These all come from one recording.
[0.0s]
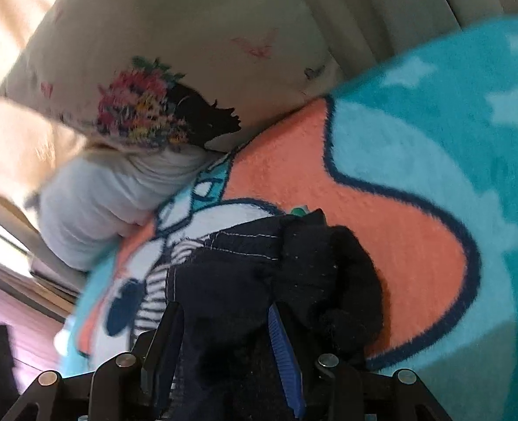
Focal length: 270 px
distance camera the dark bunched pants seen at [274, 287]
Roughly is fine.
Roughly 11cm
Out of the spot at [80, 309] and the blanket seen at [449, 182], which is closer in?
The blanket seen at [449, 182]
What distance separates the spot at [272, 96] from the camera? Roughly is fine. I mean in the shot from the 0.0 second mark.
Roughly 26cm
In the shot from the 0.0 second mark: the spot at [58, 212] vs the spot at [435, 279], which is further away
The spot at [58, 212]
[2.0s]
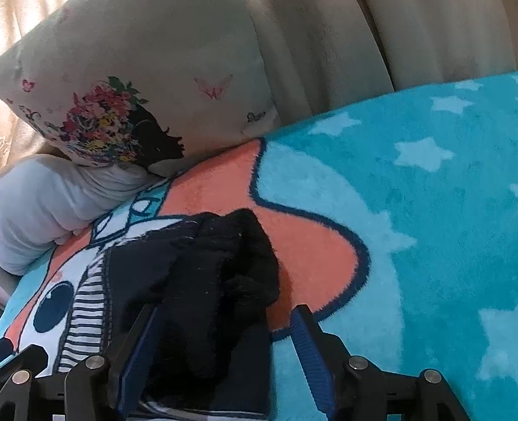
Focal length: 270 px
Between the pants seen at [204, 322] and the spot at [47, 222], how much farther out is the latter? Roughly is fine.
Roughly 22cm
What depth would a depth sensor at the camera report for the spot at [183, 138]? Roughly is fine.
Roughly 31cm
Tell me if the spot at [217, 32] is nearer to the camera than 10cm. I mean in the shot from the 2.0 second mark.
No
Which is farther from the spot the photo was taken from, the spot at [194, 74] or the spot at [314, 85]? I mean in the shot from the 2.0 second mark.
The spot at [314, 85]
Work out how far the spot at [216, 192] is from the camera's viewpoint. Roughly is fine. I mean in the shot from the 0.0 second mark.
Roughly 30cm
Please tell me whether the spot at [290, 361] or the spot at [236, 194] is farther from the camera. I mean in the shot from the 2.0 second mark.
The spot at [236, 194]
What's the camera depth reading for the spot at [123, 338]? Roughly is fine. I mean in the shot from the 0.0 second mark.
Roughly 26cm
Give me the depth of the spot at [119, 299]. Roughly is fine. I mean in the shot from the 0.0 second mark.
Roughly 33cm
